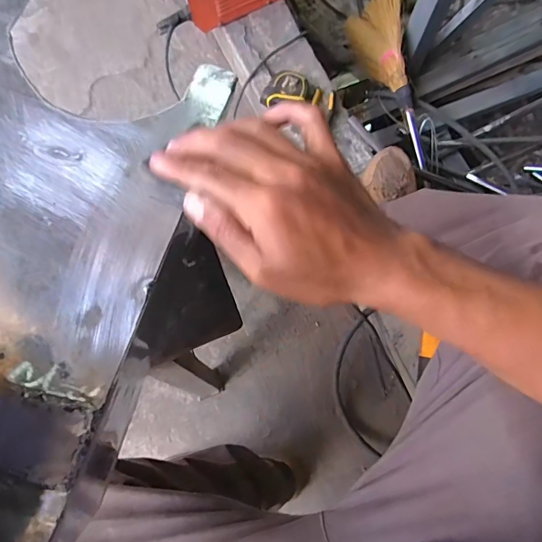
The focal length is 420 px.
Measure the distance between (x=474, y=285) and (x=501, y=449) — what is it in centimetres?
15.5

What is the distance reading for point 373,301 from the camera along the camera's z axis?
25.1cm

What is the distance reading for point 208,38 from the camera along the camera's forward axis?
0.968m

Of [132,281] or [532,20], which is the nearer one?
[132,281]

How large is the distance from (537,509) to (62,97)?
1086 millimetres

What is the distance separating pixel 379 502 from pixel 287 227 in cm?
26.9

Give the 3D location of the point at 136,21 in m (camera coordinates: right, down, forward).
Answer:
(-0.318, -0.594, 1.000)

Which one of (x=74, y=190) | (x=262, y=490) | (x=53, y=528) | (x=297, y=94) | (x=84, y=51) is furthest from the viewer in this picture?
(x=84, y=51)

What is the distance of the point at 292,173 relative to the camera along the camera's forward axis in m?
0.240

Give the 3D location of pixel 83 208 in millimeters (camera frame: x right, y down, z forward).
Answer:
(-118, -39, 267)

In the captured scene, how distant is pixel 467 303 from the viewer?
23.8cm

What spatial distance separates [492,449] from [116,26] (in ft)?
3.712

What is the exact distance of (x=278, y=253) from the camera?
0.773 feet

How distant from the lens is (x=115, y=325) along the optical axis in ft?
0.828

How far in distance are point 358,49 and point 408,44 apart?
0.174 metres

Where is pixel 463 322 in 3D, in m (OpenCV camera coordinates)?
(0.113, 0.030, 0.240)

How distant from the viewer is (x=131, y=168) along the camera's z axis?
279 mm

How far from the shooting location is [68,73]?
0.948m

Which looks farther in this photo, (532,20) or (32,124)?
(532,20)

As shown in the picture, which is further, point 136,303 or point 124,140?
point 124,140

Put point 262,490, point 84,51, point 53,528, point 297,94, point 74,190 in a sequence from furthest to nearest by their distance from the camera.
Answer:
point 84,51, point 297,94, point 262,490, point 74,190, point 53,528

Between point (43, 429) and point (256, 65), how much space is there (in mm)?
789

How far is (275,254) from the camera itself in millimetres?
236
